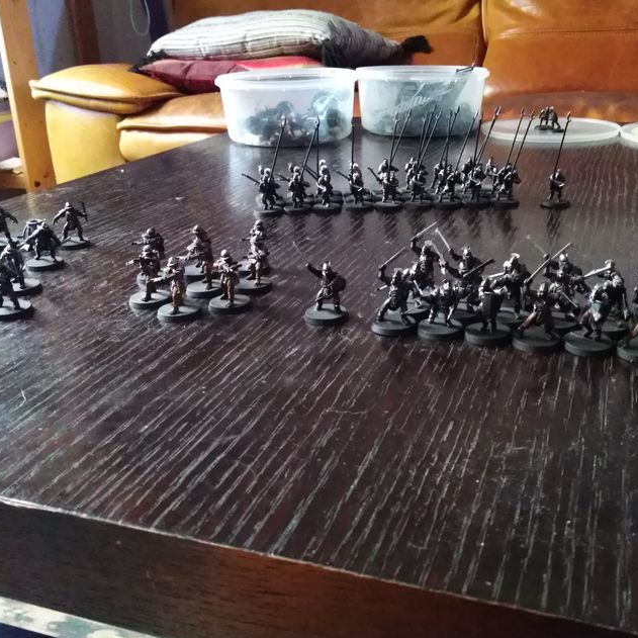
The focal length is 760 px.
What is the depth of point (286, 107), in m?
0.957
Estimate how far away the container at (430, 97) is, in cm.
105.5
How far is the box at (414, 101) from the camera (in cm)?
105.5
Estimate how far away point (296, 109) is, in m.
0.957
